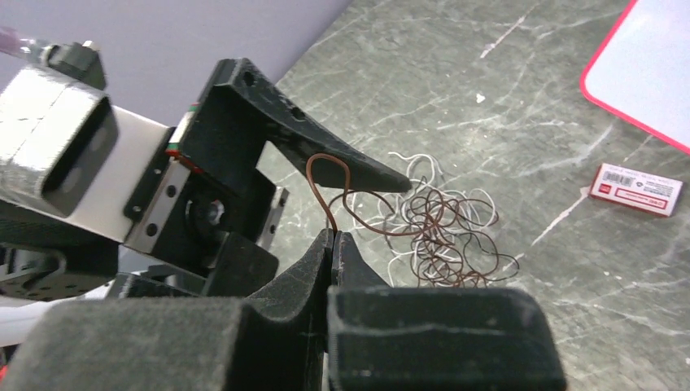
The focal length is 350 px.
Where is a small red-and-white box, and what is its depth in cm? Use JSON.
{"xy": [637, 189], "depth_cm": 36.2}
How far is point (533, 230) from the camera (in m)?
0.41
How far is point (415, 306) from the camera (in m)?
0.03
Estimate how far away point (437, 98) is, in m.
0.51
